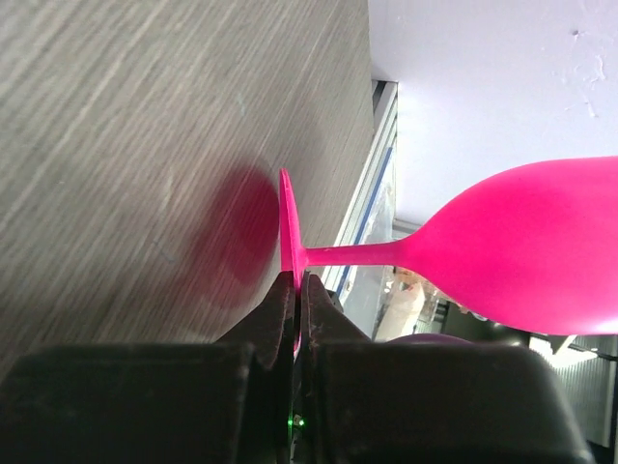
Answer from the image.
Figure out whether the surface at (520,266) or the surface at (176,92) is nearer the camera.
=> the surface at (176,92)
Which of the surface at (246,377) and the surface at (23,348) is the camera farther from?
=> the surface at (23,348)
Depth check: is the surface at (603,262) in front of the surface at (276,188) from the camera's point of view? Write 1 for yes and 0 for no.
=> 1
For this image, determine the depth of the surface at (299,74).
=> 17.3cm
